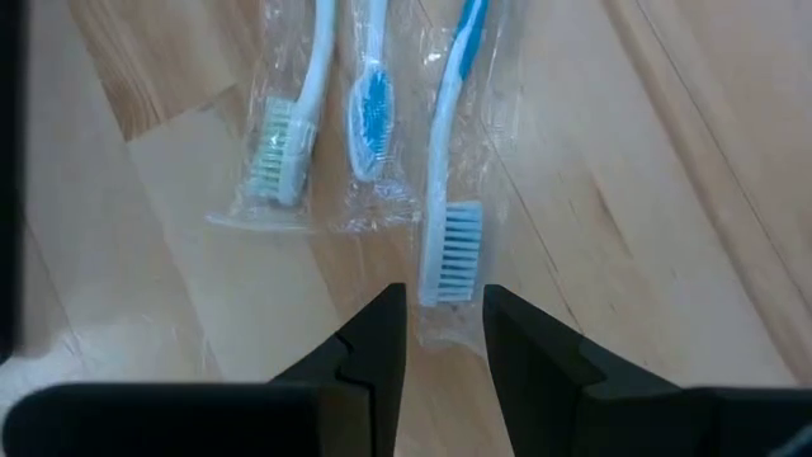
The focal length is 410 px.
Judging by eye, the blue-bristled toothbrush at [452, 230] is 11.9 cm from the camera.
The lateral and vertical move bringing the gripper in line with the blue-bristled toothbrush at [452, 230] is 0.3 cm to the right and 1.4 cm up.
